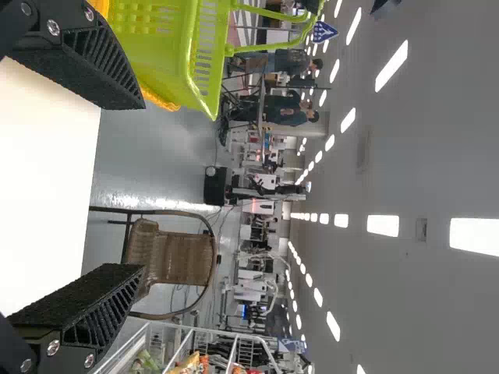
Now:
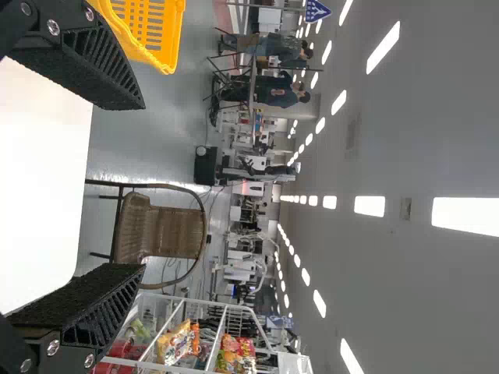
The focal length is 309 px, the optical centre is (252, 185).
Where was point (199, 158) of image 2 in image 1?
[209, 179]
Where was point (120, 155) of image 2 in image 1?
[130, 179]
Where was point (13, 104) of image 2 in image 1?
[12, 151]
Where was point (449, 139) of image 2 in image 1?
[464, 157]
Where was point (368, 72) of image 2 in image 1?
[377, 91]
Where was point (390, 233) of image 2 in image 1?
[405, 254]
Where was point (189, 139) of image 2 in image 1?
[198, 160]
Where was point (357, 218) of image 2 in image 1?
[370, 238]
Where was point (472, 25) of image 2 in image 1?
[482, 43]
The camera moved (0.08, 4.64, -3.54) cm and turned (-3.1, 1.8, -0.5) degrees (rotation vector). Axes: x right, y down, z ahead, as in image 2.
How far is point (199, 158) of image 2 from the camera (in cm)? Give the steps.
In image 1: (209, 179)
Lens distortion: small
Corrected for the turn = (209, 179) rotated by (3.1, -1.8, 0.5) degrees = (199, 162)
Disparity in y = 162 − 158 = 4 px, too small to triangulate
Estimated depth ≈ 458.8 cm
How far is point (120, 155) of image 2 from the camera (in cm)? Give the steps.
In image 1: (130, 179)
Lens distortion: small
Corrected for the turn = (130, 179) rotated by (3.1, -1.8, 0.5) degrees = (118, 161)
Disparity in y = 161 − 155 = 6 px, too small to triangulate
Estimated depth ≈ 227.9 cm
